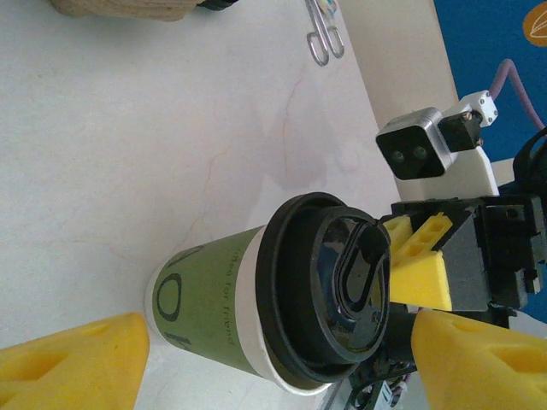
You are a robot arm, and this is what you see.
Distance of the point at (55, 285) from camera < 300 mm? Yes
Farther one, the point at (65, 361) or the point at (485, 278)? The point at (485, 278)
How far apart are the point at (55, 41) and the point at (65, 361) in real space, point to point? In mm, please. 205 mm
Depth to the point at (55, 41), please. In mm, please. 199 mm
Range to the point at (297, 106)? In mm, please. 401 mm
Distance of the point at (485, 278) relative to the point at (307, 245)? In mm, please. 140 mm
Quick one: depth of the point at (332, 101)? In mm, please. 477 mm
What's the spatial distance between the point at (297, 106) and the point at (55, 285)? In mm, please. 311 mm
